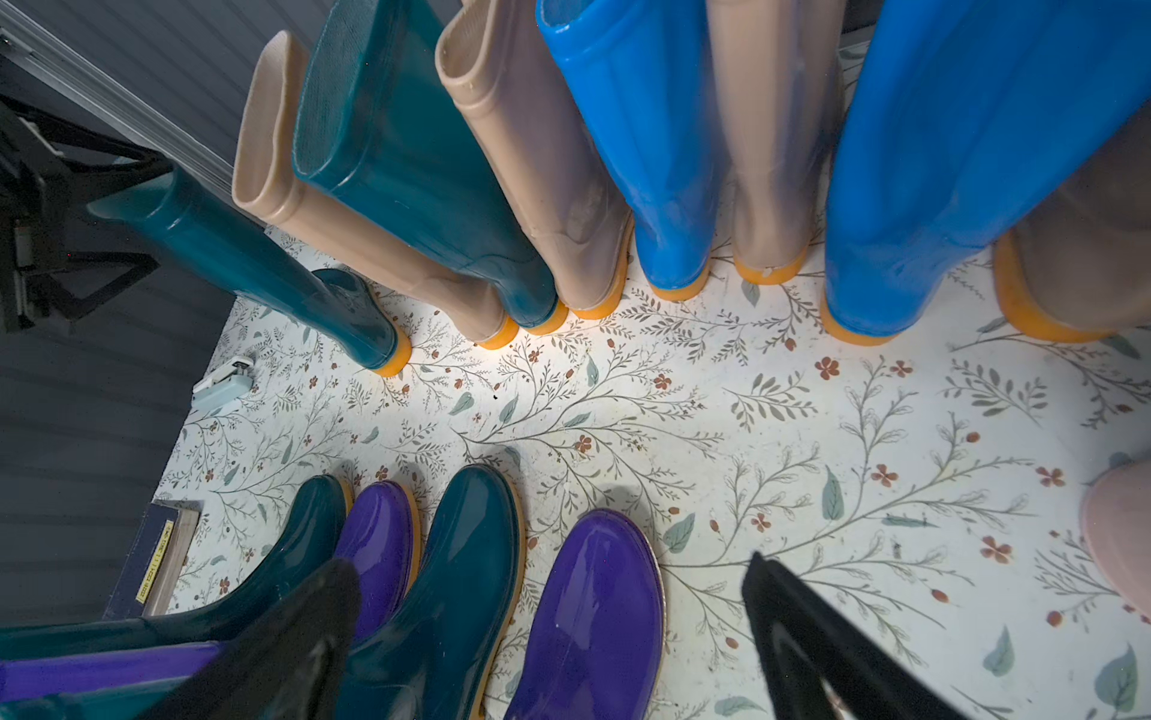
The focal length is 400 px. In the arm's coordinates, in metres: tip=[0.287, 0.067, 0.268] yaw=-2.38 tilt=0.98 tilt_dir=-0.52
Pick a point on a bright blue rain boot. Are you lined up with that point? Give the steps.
Bright blue rain boot: pixel (997, 88)
Going straight down, the gripper lands at: (688, 572)
Error right in the image ~ 0.140 m
Error up in the image ~ 0.135 m
Image right, in the arm's axes = (cos(yaw), sin(yaw)) = (cos(-2.38), sin(-2.38)) = (-0.724, -0.690)
Image up, in the arm's axes = (-sin(yaw), cos(yaw)) = (0.690, -0.724)
Move = error right * image right + error up * image up = 0.140 * (-0.724, -0.690) + 0.135 * (0.690, -0.724) = (-0.008, -0.194) m
Goal = tip + move = (0.287, 0.067) + (-0.008, -0.194) = (0.279, -0.127) m
Length of the move = sqrt((-0.008)**2 + (-0.194)**2) = 0.194 m
Lined up (within 0.02 m)? 0.194 >= 0.02, so no
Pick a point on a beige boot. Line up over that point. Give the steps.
Beige boot: pixel (270, 191)
Going straight down, the gripper lands at: (688, 572)
Error right in the image ~ -0.170 m
Error up in the image ~ 0.174 m
Image right, in the arm's axes = (cos(yaw), sin(yaw)) = (cos(-2.38), sin(-2.38)) = (-0.724, -0.690)
Image up, in the arm's axes = (-sin(yaw), cos(yaw)) = (0.690, -0.724)
Move = error right * image right + error up * image up = -0.170 * (-0.724, -0.690) + 0.174 * (0.690, -0.724) = (0.243, -0.009) m
Goal = tip + move = (0.287, 0.067) + (0.243, -0.009) = (0.530, 0.058) m
Length of the move = sqrt(0.243**2 + (-0.009)**2) = 0.243 m
Already lined up (within 0.02 m)? 0.243 >= 0.02, so no
